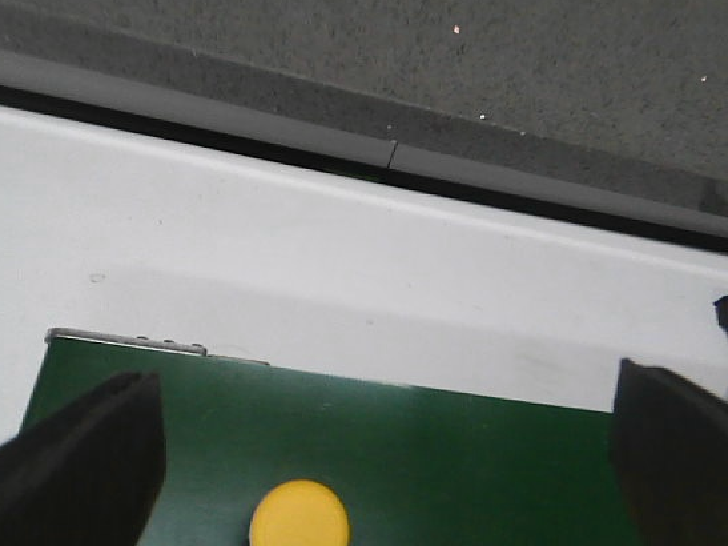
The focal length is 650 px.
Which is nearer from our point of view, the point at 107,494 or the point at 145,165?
the point at 107,494

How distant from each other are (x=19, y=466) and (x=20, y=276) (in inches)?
15.36

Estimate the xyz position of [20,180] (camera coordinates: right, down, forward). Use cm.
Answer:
(-22.9, -6.2, 44.9)

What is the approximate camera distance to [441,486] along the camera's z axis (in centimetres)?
34.2

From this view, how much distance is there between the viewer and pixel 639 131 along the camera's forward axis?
455mm

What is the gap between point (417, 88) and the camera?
16.90 inches

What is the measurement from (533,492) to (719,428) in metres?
0.294

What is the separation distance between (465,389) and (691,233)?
25.1cm

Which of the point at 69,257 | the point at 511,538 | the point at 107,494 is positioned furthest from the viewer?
the point at 69,257

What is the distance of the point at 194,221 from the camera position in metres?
0.461

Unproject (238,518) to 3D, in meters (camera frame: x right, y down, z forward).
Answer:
(-0.059, 0.117, 0.318)

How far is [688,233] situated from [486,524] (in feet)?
1.090

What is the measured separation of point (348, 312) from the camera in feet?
1.483

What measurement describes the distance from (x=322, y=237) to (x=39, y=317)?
188 millimetres

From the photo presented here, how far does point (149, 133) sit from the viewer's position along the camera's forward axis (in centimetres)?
48.6

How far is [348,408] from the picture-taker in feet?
1.150

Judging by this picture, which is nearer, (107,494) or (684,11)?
(107,494)

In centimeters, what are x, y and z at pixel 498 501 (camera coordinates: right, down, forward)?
(7.1, 12.0, 34.4)

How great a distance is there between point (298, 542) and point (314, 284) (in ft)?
0.732

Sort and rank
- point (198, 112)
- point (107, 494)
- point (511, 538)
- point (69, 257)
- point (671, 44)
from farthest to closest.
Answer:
point (671, 44)
point (198, 112)
point (69, 257)
point (511, 538)
point (107, 494)

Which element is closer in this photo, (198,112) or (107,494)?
(107,494)

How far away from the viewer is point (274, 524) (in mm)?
260

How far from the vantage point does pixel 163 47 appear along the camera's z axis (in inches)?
15.94
